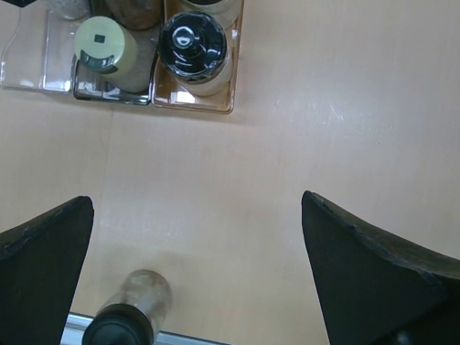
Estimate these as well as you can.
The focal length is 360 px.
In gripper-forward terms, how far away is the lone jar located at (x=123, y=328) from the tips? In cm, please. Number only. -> 0.8
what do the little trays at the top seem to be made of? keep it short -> clear, tinted plastic
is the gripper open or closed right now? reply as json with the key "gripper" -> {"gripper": "open"}
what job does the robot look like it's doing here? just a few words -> sorting jars into trays
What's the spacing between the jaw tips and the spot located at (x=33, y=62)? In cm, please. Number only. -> 36.8
